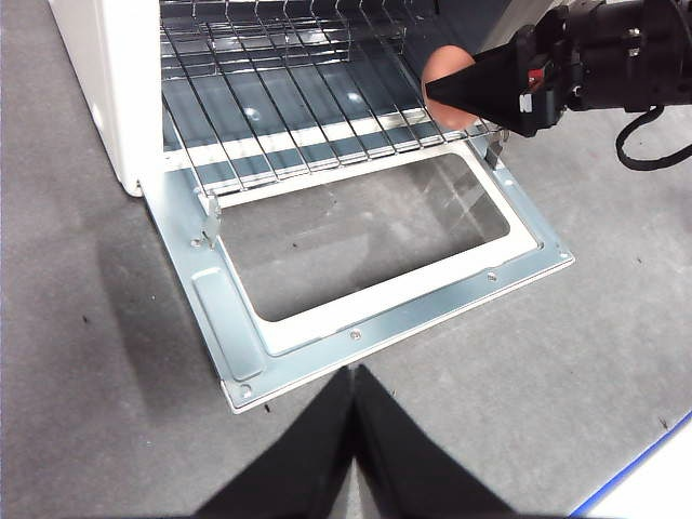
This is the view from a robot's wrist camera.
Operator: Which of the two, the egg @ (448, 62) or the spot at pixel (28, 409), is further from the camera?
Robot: The egg @ (448, 62).
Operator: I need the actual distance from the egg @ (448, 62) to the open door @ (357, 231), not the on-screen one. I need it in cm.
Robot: 14.5 centimeters.
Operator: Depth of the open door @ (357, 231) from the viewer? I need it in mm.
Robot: 404 millimeters.
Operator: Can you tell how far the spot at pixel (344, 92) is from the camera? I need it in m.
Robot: 0.463 meters.
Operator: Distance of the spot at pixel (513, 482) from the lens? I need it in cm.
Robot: 33.9 centimeters.
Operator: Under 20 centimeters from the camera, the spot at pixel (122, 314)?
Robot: No.
